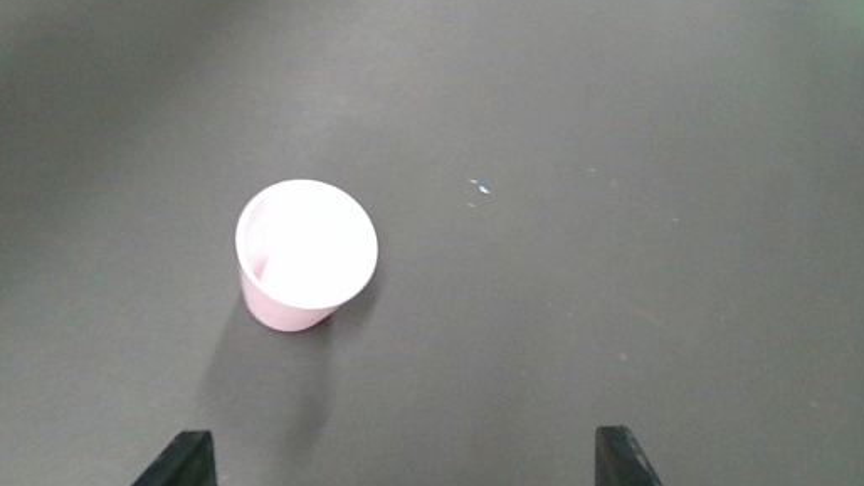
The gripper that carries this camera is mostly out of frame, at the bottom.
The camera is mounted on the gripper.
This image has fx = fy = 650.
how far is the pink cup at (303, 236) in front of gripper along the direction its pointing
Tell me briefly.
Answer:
Something like 24.8 cm.
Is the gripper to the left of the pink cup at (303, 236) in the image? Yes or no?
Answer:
no
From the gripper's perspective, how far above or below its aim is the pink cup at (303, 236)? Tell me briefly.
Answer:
Approximately 3.4 cm up.
